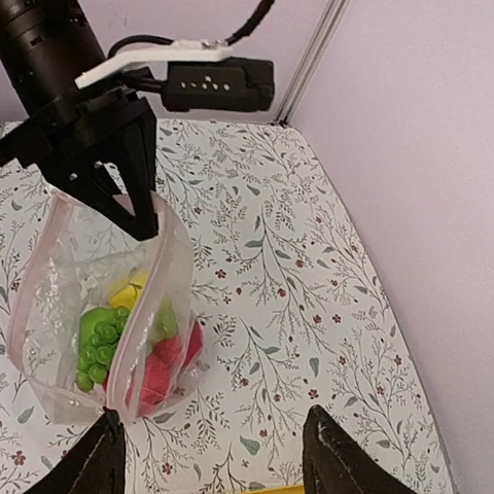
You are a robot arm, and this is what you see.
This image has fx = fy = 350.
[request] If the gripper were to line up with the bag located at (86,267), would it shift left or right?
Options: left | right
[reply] left
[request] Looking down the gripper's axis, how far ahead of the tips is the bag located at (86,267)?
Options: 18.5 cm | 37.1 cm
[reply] 18.5 cm
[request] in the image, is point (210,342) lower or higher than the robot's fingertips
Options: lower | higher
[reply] higher
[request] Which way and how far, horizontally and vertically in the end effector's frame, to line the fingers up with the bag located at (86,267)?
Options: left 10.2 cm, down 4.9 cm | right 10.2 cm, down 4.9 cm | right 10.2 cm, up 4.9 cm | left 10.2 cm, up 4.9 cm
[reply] left 10.2 cm, down 4.9 cm
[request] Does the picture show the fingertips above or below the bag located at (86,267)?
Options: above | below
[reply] below
